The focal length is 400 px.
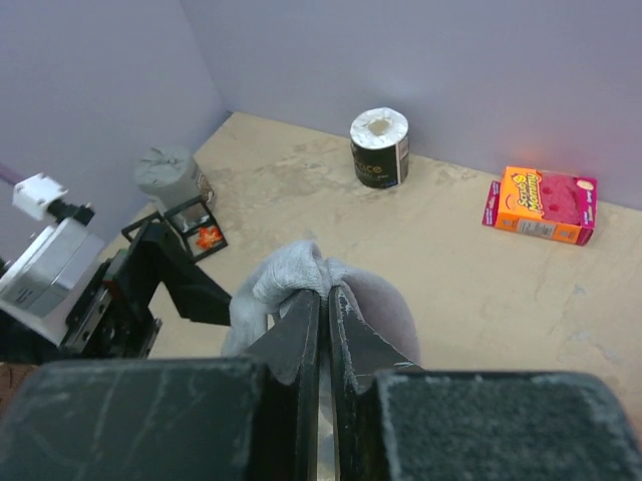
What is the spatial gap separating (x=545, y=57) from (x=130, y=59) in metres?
0.673

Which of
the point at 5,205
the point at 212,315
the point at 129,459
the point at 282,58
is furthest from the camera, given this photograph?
the point at 282,58

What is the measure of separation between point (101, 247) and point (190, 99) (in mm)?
719

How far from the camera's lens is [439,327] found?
558mm

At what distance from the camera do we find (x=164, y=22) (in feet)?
2.407

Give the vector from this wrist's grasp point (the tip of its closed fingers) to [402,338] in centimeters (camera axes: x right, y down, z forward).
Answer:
(3.5, 2.4, 3.1)

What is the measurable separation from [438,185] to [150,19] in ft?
1.978

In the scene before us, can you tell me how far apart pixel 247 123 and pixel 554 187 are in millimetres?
633

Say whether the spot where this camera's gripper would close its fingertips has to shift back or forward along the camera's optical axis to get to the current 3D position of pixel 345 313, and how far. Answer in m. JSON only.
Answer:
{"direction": "back", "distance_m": 0.038}

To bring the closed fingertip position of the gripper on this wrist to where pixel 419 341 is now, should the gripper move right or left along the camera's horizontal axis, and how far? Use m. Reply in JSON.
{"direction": "right", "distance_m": 0.128}

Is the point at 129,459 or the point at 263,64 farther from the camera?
the point at 263,64

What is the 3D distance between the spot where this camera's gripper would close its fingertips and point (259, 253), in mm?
544

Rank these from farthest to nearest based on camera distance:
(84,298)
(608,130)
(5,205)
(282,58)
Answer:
(282,58), (5,205), (608,130), (84,298)

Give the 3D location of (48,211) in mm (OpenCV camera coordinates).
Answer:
(-154, -19, 214)

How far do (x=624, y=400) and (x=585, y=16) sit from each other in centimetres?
46.0

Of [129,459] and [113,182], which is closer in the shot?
[129,459]

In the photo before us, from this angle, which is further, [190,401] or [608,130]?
[608,130]

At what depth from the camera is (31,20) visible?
0.558 metres

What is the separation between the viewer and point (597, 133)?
556 mm

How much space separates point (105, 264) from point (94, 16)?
57.2 centimetres

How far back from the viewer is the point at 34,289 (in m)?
0.201

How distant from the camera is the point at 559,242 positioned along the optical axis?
0.602 m

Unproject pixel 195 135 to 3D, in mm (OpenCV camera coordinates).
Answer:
(-303, -251, 888)

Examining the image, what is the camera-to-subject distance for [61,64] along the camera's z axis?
1.994 feet

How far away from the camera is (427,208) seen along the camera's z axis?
677mm

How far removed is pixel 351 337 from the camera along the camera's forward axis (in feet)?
0.303

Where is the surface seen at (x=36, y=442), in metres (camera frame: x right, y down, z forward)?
(-0.022, 0.015, 0.030)
